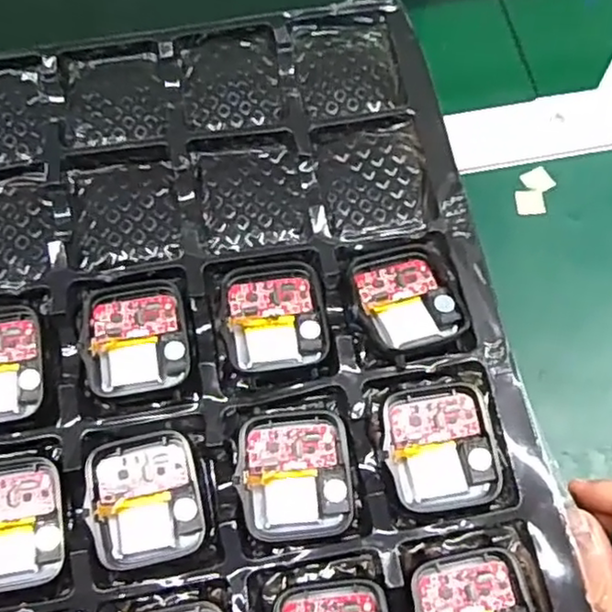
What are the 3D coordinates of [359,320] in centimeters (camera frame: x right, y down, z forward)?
(1.9, 0.6, 22.9)

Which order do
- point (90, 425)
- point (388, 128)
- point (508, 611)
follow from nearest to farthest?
1. point (508, 611)
2. point (90, 425)
3. point (388, 128)

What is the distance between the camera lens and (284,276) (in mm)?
245

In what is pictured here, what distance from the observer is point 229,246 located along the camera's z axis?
25.7 cm

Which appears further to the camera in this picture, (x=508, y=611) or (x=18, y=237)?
(x=18, y=237)

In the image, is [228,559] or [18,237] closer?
[228,559]

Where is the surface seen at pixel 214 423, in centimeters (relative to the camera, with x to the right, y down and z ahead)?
(-3.2, 4.2, 22.0)

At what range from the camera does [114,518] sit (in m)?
0.208

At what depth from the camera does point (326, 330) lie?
233 millimetres

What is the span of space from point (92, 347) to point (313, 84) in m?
0.149

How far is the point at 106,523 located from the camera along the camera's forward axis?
0.679 feet

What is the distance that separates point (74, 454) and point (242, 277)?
0.087 metres

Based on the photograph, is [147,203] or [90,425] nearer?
[90,425]

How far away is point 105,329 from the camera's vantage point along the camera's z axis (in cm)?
23.6

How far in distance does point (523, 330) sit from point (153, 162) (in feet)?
0.672

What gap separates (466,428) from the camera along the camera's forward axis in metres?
0.218

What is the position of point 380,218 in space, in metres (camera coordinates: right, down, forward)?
(0.029, -0.033, 0.261)

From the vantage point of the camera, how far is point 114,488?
21.0 centimetres

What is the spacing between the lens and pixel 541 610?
0.627 ft

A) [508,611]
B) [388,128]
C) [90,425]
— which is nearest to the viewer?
[508,611]

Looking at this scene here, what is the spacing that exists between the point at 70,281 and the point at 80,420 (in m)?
0.053

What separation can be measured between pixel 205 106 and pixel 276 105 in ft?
0.101

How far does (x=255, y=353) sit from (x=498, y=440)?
0.091 metres
